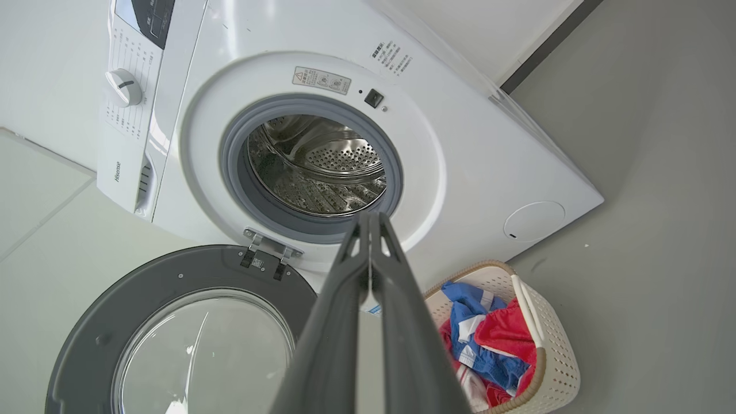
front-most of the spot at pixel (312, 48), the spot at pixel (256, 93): The spot at pixel (312, 48)
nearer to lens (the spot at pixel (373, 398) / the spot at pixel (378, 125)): The spot at pixel (378, 125)
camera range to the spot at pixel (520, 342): 445 mm
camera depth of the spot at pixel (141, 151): 508 mm
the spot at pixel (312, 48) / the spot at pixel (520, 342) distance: 533 mm
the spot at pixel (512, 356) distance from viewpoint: 495 mm
